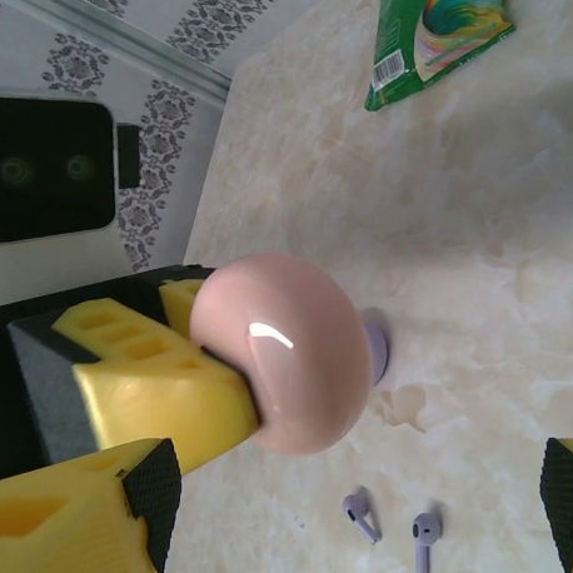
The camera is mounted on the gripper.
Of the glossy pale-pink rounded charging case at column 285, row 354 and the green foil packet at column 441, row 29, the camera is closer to the glossy pale-pink rounded charging case.
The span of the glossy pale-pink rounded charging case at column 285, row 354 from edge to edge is 29 millimeters.
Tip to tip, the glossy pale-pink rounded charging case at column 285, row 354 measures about 46 millimeters.
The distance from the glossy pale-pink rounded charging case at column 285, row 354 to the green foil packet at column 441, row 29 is 303 millimeters.
